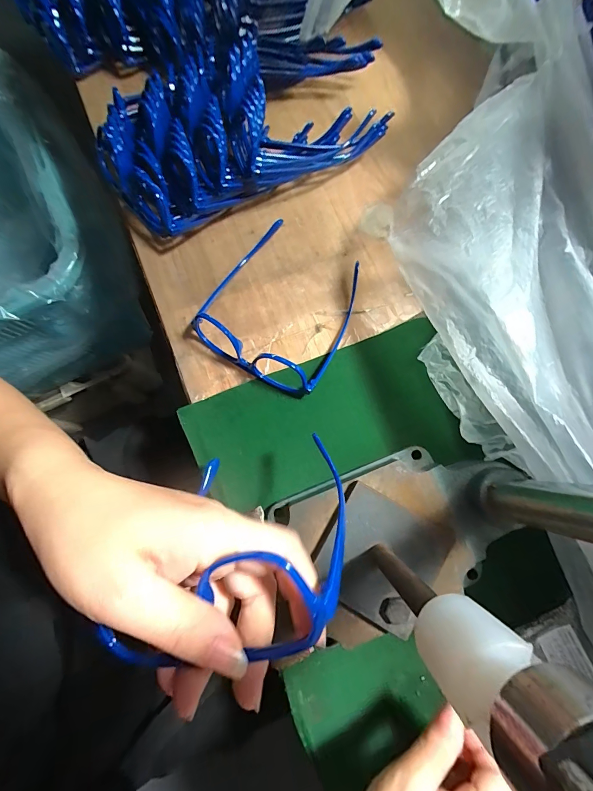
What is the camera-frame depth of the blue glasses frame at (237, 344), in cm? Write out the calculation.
Edges: (358, 261), (282, 393)
Actual size across the view: about 13.7 cm
Size in the image = sqrt((358 - 282)^2 + (393 - 261)^2) = 152 px
Focal length: about 360 px
Depth = focal length * actual size / size in the image = 360 * 13.7 / 152 = 32.4 cm
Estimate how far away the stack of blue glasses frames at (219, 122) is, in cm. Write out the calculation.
Edges: (140, 221), (391, 112)
Actual size across the view: about 26.1 cm
Size in the image = sqrt((391 - 140)^2 + (221 - 112)^2) = 274 px
Depth = focal length * actual size / size in the image = 360 * 26.1 / 274 = 34.3 cm
